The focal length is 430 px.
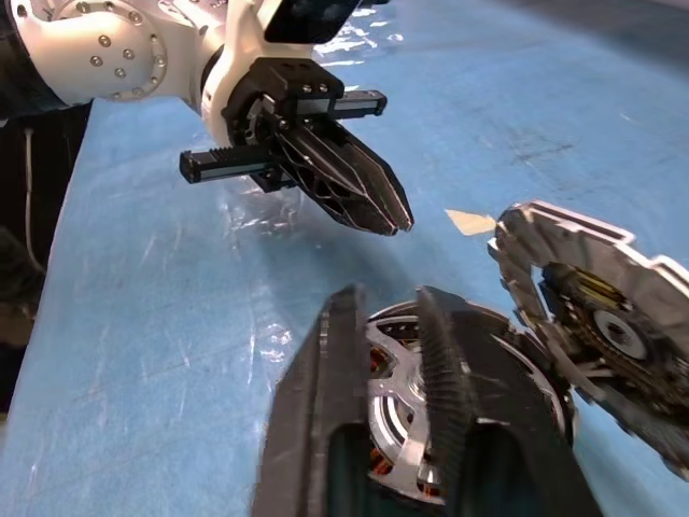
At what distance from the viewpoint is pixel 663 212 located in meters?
0.264

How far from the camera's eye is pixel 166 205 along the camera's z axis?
316 millimetres

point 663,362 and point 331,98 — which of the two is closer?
point 663,362

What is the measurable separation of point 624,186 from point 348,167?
214 mm

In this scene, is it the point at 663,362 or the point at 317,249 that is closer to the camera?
the point at 663,362

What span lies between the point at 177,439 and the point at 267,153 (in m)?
0.139

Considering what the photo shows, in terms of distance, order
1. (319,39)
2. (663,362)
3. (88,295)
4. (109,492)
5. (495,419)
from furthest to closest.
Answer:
(88,295) → (319,39) → (109,492) → (663,362) → (495,419)

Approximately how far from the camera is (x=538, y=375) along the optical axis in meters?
0.158

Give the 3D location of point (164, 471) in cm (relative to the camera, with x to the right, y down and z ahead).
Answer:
(-7.4, 8.8, 17.8)

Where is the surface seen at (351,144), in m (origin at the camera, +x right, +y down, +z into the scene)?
(0.005, -0.057, 0.203)

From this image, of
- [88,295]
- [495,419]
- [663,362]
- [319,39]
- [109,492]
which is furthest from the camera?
[88,295]

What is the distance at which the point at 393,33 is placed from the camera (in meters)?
0.528

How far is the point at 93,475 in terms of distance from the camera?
0.588 ft

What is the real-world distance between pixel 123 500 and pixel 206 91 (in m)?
0.186

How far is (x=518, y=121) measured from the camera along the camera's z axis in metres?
0.357

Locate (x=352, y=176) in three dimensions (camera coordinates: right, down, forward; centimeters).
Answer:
(0.5, -3.8, 18.5)

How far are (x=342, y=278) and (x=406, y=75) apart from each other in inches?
11.36

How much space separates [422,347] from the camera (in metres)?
0.089

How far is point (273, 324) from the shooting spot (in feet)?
0.746

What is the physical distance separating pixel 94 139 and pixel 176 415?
0.325m

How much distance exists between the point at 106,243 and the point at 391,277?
19.9cm

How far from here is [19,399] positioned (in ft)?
0.689
